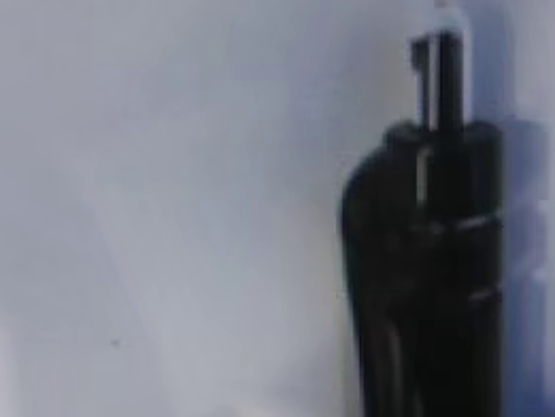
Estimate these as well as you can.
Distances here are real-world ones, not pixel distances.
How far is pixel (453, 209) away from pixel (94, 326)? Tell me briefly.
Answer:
1.7 inches
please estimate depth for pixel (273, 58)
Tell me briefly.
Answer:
Roughly 4.2 inches from the viewpoint.
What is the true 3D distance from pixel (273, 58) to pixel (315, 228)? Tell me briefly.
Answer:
About 0.7 inches.
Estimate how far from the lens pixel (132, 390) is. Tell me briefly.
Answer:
Close to 4.7 inches.
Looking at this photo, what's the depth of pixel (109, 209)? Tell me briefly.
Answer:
4.4 inches.
